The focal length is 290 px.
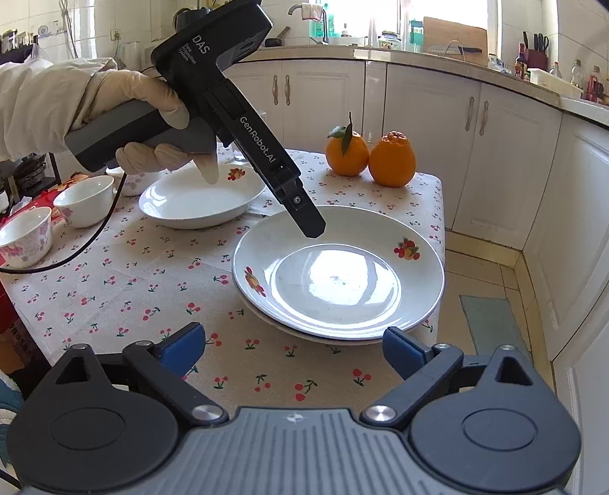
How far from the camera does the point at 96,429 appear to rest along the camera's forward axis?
0.134 ft

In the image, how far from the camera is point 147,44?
1339mm

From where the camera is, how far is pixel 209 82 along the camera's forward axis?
0.159 metres

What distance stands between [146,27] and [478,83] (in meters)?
2.128

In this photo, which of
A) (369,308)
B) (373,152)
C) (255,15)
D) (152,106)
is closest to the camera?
(255,15)

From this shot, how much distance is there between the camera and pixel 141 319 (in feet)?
0.748

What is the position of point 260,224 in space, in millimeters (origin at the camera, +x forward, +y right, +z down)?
(289, -44, -22)

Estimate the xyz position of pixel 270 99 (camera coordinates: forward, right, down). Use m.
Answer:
(1.242, -0.151, -0.691)

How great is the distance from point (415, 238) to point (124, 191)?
44.2 centimetres

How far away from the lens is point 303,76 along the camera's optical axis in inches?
44.29

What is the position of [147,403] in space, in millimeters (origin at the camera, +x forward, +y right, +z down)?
(53, -36, 35)

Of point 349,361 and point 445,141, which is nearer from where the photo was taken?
point 349,361

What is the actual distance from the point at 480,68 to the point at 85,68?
1.167m

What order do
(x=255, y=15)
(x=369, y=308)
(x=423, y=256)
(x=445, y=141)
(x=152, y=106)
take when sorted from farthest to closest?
(x=445, y=141)
(x=423, y=256)
(x=369, y=308)
(x=152, y=106)
(x=255, y=15)

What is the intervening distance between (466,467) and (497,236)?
1404mm

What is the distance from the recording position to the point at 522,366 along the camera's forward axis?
6.7cm

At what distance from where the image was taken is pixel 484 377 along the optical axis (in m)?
0.066

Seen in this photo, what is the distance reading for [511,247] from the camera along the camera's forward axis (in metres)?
1.130

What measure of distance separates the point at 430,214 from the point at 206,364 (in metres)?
0.355

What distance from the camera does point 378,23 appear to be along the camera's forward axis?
4.054ft

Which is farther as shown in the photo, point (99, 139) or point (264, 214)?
point (264, 214)

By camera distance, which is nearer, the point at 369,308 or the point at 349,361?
the point at 349,361

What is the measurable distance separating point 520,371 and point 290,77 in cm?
134.5
